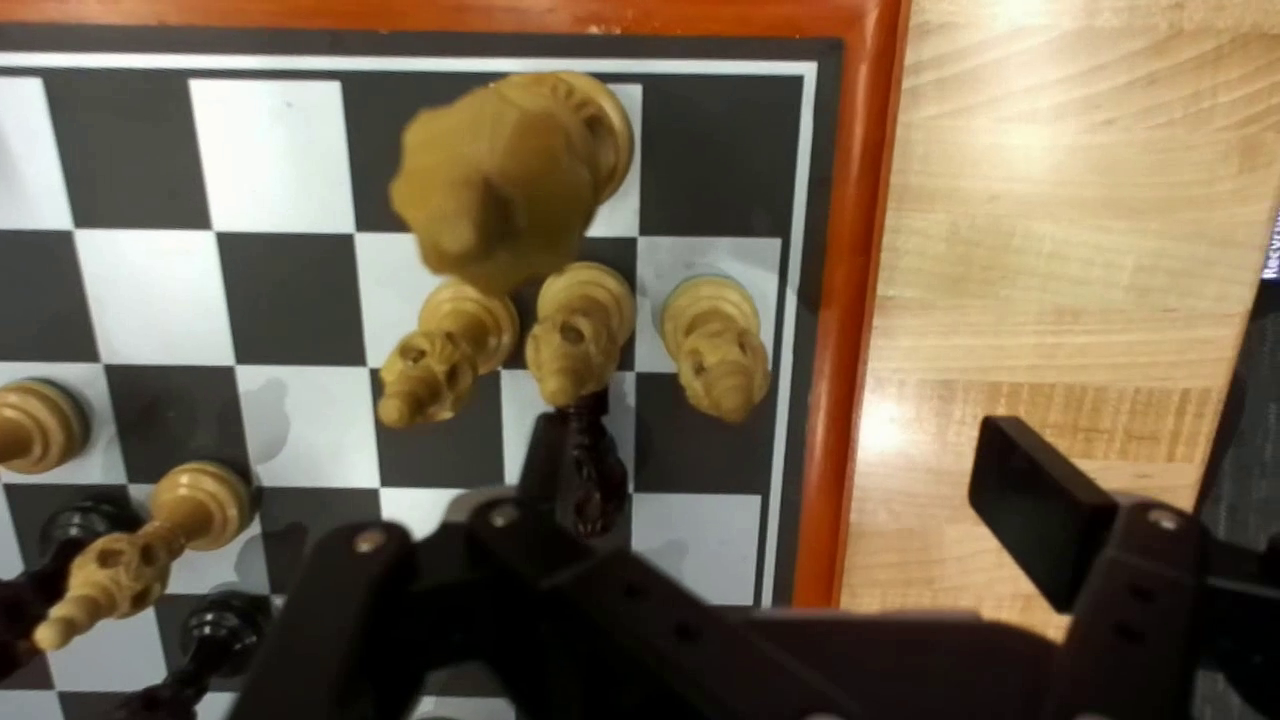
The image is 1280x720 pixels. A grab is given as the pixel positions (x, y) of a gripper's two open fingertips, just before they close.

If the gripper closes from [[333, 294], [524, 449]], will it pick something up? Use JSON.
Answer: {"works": true}

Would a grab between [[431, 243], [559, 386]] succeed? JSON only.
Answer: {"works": false, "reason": "slips"}

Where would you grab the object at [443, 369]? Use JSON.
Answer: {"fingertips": [[362, 370], [523, 361]]}

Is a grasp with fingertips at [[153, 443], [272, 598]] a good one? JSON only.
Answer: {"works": false, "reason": "misses"}

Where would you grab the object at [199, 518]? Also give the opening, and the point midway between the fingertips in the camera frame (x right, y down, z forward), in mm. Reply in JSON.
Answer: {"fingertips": [[56, 502], [211, 621]], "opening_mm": 49, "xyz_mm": [-134, 54, 194]}

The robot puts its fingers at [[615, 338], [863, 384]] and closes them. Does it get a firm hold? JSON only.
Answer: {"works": false, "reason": "blocked"}

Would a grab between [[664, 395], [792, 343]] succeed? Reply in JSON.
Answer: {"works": true}

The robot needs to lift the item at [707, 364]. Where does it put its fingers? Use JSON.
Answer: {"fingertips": [[650, 442], [796, 238]]}

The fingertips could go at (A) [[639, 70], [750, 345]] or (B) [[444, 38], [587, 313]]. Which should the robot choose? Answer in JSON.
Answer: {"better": "B", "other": "misses"}

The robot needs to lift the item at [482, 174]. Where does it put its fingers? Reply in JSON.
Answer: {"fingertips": [[451, 18], [580, 330]]}

